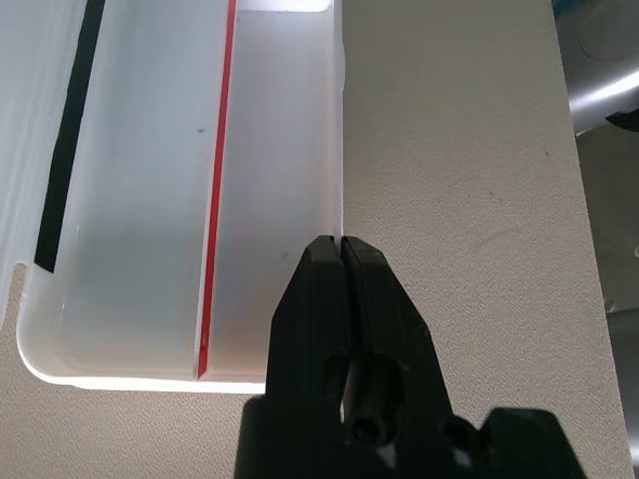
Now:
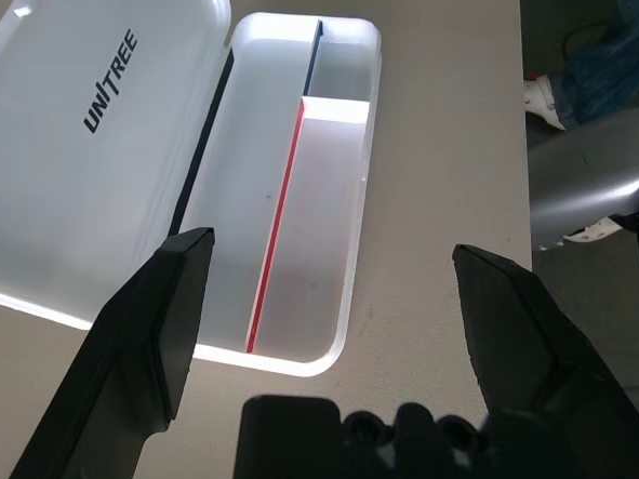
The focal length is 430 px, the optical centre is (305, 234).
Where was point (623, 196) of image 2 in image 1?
[629, 88]
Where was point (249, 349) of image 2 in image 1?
[201, 370]
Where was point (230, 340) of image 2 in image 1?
[173, 361]
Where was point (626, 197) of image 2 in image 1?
[633, 89]
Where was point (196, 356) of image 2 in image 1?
[123, 388]
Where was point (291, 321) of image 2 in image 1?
[260, 314]
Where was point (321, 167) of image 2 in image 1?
[273, 78]
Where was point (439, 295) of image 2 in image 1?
[468, 246]
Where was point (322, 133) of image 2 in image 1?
[268, 31]
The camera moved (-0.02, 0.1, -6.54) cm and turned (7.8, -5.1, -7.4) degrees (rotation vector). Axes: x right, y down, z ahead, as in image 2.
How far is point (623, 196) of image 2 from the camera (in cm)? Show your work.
Match in image 1: (629, 88)
Lens distortion: small
With the camera's turn undone = (629, 88) rotated by (-7.8, 5.1, 7.4) degrees = (695, 189)
Parallax in x = 695 - 623 = 72 px
Pixels from centre = 695 - 305 = 390 px
Depth = (focal length · move right - pixels from centre · move ahead) / parallax = (430 · (-0.02) - 390 · (-6.54)) / 72 = (-8.6 - (-2550.6)) / 72 = 2542 / 72 = 35.3 cm
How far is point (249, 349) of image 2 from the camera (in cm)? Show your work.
Match in image 1: (201, 370)
Lens distortion: small
With the camera's turn undone = (201, 370) rotated by (-7.8, 5.1, 7.4) degrees = (216, 421)
Parallax in y = 421 - 349 = 72 px
Pixels from centre = 421 - 234 = 187 px
Depth = (focal length · move down - pixels from centre · move ahead) / parallax = (430 · 0.1 - 187 · (-6.54)) / 72 = (43 - (-1222.98)) / 72 = 1265.98 / 72 = 17.6 cm
